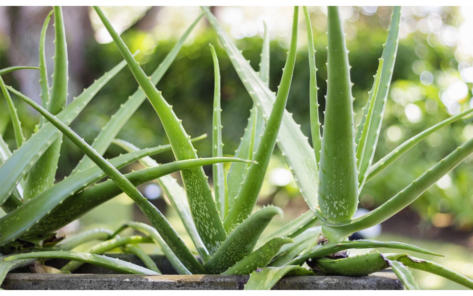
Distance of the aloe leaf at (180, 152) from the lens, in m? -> 1.150 m
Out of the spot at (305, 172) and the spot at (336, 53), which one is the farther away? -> the spot at (305, 172)
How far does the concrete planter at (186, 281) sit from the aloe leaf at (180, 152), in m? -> 0.235 m
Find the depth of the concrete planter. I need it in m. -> 1.100 m
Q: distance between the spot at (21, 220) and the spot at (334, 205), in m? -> 0.606 m
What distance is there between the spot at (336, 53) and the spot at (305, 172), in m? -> 0.311 m
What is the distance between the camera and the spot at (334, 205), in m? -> 1.093 m
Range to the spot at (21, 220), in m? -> 1.204 m
